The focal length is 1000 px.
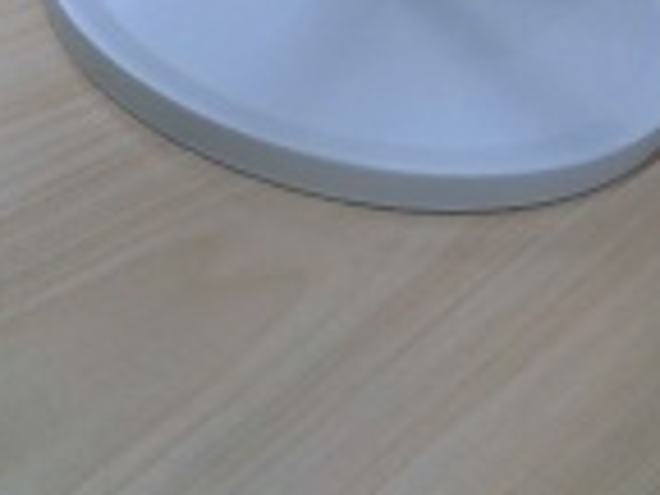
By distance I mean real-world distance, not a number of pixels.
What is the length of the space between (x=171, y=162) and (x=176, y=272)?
3.6 cm

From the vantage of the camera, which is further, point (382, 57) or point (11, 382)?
point (382, 57)

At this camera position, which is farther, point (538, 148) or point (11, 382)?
point (538, 148)

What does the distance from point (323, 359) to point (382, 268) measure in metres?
0.032

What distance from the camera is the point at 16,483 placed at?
0.185 m

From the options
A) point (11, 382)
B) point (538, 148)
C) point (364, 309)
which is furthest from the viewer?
point (538, 148)

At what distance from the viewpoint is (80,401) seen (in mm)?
199

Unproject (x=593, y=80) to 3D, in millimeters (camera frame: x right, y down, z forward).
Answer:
(75, -48, 285)

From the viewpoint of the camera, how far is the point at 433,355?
0.731 feet

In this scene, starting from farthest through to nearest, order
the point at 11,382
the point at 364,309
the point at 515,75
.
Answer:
the point at 515,75 > the point at 364,309 > the point at 11,382

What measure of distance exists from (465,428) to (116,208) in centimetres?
9.5

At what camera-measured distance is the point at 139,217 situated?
23.4cm

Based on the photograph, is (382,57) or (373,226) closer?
(373,226)

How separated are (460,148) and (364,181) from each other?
2.8 cm

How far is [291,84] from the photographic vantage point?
0.850 ft

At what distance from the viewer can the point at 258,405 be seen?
0.206m

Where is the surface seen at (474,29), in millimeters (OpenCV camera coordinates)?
(42, -64, 292)

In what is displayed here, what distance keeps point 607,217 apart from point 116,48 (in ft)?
0.445

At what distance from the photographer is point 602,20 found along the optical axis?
0.307 meters

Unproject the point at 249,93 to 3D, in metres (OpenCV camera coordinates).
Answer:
(-0.021, -0.040, 0.254)

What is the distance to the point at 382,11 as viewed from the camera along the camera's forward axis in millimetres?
290

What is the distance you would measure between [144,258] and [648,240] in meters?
0.129

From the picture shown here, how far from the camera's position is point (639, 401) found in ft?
0.737
